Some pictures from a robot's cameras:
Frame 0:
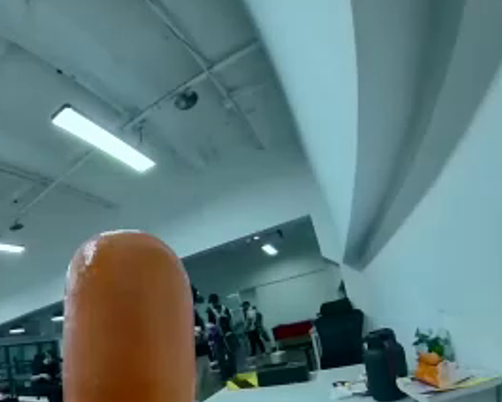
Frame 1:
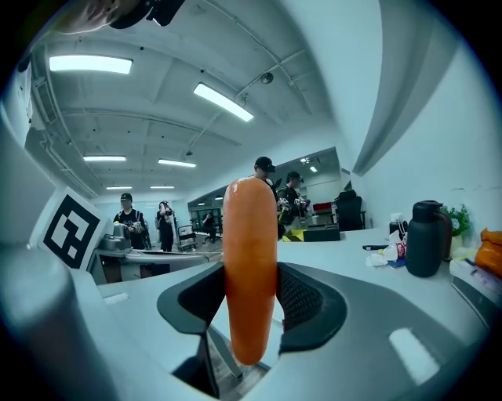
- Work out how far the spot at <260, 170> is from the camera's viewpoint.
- 3.9 ft.
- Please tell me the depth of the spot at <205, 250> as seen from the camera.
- 10.6 ft.
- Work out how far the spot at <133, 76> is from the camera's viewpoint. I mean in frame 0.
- 7.5 ft.
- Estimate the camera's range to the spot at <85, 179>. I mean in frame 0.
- 11.1 ft.
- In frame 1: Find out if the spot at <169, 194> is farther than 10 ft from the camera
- Yes.
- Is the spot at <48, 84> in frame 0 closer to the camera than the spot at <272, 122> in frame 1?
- Yes.
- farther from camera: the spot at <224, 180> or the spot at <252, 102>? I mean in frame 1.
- The spot at <224, 180>.
